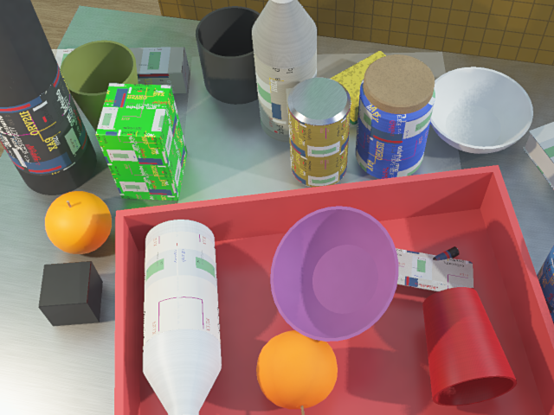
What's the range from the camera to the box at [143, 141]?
About 0.742 m
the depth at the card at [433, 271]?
About 0.747 m
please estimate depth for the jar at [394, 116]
About 0.738 m
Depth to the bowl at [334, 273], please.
About 0.701 m
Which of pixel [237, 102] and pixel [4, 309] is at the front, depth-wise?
Pixel [4, 309]
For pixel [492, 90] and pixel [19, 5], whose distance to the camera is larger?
Pixel [492, 90]
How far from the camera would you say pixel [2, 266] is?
About 0.798 m
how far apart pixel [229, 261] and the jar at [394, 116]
About 0.235 m
